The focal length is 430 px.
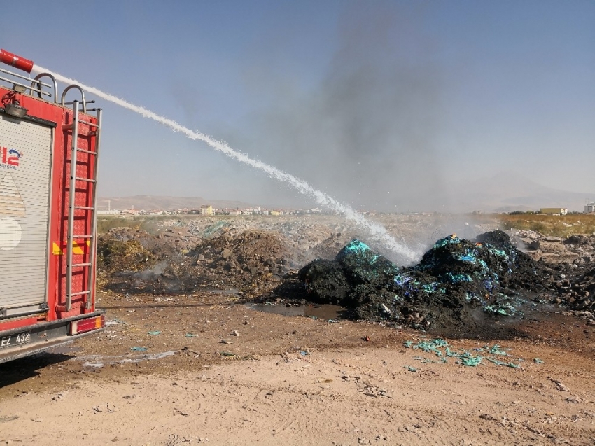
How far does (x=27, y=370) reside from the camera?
5.82m

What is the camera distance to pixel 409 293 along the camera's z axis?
407 inches

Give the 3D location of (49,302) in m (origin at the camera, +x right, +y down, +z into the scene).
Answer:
(-2.95, 0.94, 5.11)

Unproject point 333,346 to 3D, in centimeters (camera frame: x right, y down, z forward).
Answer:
(61, 211, 730)

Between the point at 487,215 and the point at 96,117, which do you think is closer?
the point at 96,117

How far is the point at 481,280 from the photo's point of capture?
1110 centimetres

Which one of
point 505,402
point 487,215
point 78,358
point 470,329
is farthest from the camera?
point 487,215

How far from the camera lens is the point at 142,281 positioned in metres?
14.8

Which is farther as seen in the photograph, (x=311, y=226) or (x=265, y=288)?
(x=311, y=226)

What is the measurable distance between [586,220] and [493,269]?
42.2m

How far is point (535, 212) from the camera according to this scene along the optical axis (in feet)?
244

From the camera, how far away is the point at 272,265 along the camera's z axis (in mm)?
16422

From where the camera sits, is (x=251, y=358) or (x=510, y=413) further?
(x=251, y=358)

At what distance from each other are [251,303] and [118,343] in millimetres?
4557

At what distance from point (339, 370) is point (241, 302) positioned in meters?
5.99

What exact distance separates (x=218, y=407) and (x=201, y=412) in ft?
0.67

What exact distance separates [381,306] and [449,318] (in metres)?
1.45

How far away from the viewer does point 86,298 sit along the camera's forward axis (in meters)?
5.48

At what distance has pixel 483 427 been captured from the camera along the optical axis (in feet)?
14.0

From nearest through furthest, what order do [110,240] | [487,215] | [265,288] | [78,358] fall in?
[78,358], [265,288], [110,240], [487,215]

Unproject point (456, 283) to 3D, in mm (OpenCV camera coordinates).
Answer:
(3965, 1516, 10695)

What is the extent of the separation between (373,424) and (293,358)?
2368 mm

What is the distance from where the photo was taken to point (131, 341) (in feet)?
24.4
